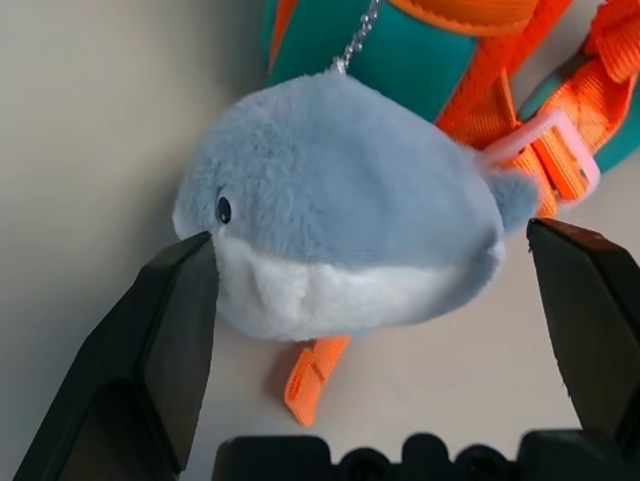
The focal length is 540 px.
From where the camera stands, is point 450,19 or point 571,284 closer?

point 571,284

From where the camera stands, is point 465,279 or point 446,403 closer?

point 465,279

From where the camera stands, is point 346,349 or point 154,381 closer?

point 154,381

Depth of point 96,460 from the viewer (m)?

0.074 m

